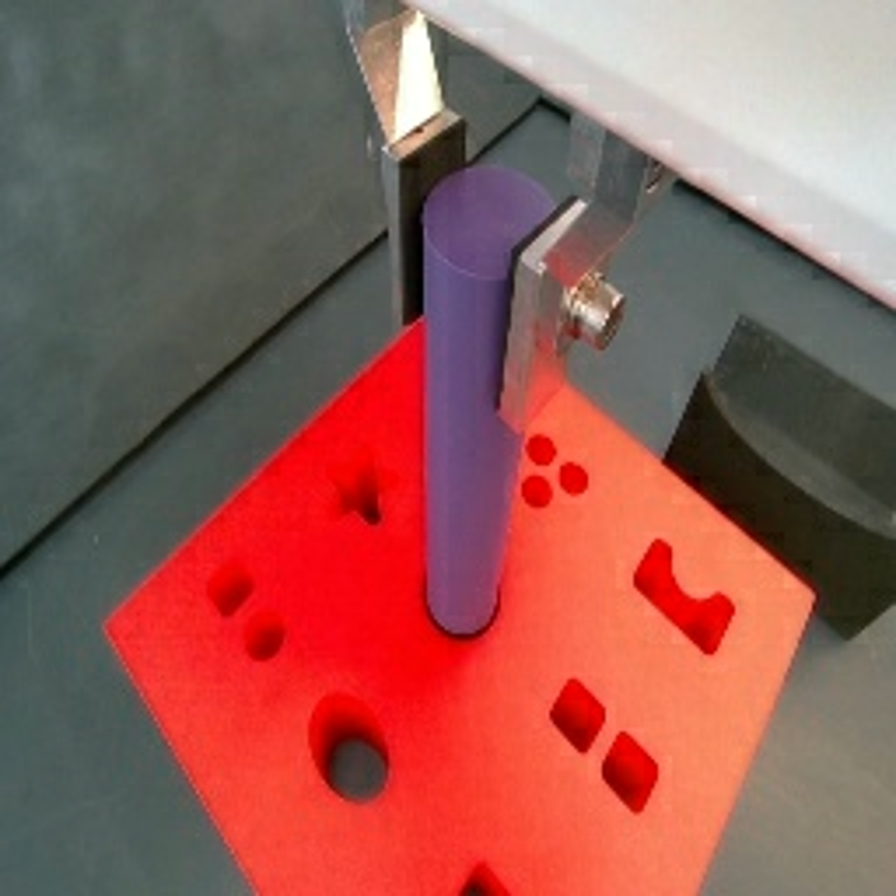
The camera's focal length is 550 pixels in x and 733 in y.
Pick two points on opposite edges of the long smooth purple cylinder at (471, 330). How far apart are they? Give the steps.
Physical span ≈ 14.3 cm
Opposite edges: (434, 617), (493, 170)
Span in the image = sqrt((493 - 434)^2 + (617 - 170)^2) = 451 px
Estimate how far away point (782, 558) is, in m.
0.294
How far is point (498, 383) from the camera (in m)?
0.143
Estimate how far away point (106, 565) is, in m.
0.303
